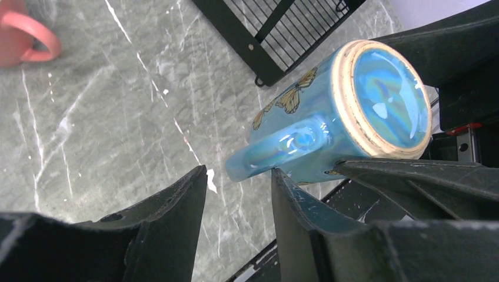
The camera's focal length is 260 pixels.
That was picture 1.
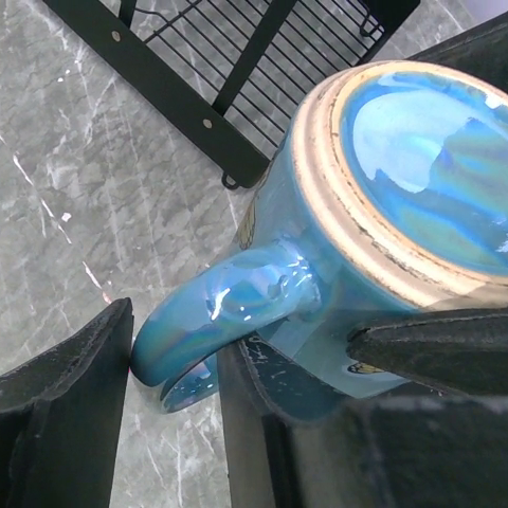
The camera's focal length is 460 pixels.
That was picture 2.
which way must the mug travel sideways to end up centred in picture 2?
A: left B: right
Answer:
A: left
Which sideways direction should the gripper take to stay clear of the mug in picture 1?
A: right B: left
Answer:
B: left
